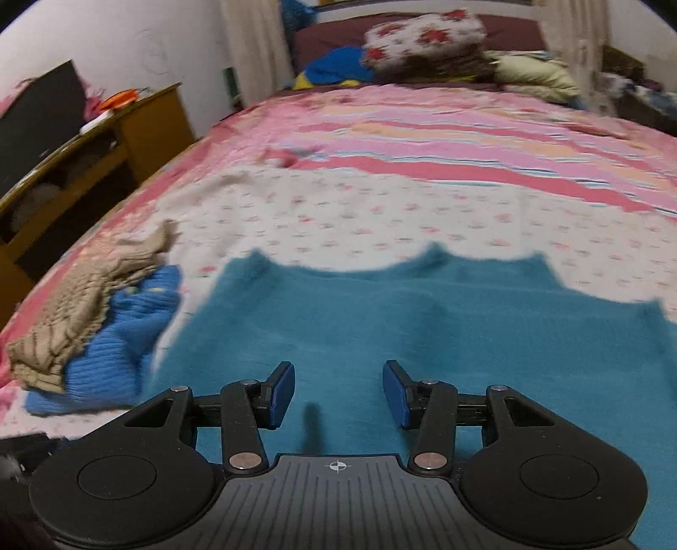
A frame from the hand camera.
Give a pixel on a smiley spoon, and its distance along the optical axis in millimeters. not in view
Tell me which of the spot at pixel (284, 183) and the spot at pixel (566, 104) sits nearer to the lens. the spot at pixel (284, 183)
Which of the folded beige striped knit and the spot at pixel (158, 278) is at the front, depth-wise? the folded beige striped knit
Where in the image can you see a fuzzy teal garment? (423, 321)
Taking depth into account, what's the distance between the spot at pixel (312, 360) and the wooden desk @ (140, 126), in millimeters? about 1332 mm
